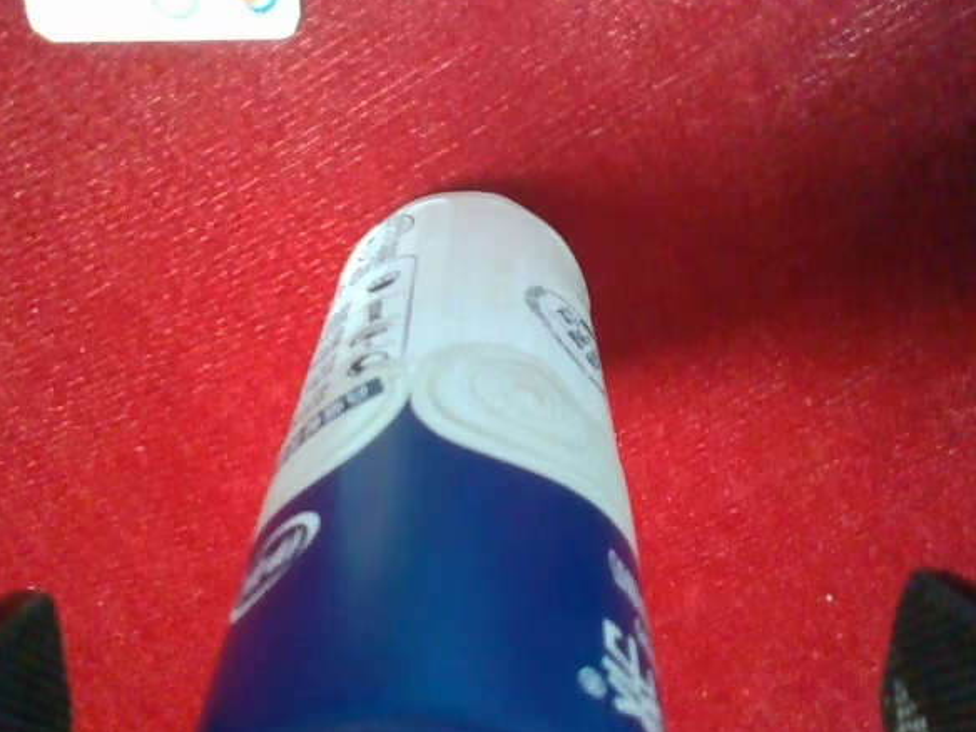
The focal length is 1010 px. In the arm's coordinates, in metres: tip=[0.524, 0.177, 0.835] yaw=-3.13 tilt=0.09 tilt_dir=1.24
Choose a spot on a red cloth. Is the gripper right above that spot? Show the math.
Red cloth: at (137, 216)
Where the gripper would land: (477, 311)
Offset right in the image ~ -0.071 m
Offset up in the image ~ 0.020 m
Image right, in the arm's axes = (cos(yaw), sin(yaw)) = (cos(-3.13), sin(-3.13)) = (-1.000, -0.012)
Image up, in the arm's axes = (-sin(yaw), cos(yaw)) = (0.012, -1.000)
Move = offset right * image right + offset up * image up = -0.071 * (-1.000, -0.012) + 0.020 * (0.012, -1.000) = (0.071, -0.019) m
Target = tip + move = (0.524, 0.177) + (0.071, -0.019) = (0.595, 0.158) m
Distance to move = sqrt(0.071**2 + (-0.019)**2) = 0.073 m
Lined up (within 0.02 m)? 0.073 >= 0.02, so no
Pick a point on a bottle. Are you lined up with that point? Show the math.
Bottle: at (438, 630)
Where the gripper would land: (477, 311)
Offset right in the image ~ -0.005 m
Offset up in the image ~ 0.024 m (as if seen from straight overhead; perspective puts the point's pixel below the landing spot)
Image right, in the arm's axes = (cos(yaw), sin(yaw)) = (cos(-3.13), sin(-3.13)) = (-1.000, -0.012)
Image up, in the arm's axes = (-sin(yaw), cos(yaw)) = (0.012, -1.000)
Move = offset right * image right + offset up * image up = -0.005 * (-1.000, -0.012) + 0.024 * (0.012, -1.000) = (0.005, -0.024) m
Target = tip + move = (0.524, 0.177) + (0.005, -0.024) = (0.529, 0.153) m
Distance to move = sqrt(0.005**2 + (-0.024)**2) = 0.025 m
Lined up (within 0.02 m)? 0.025 >= 0.02, so no
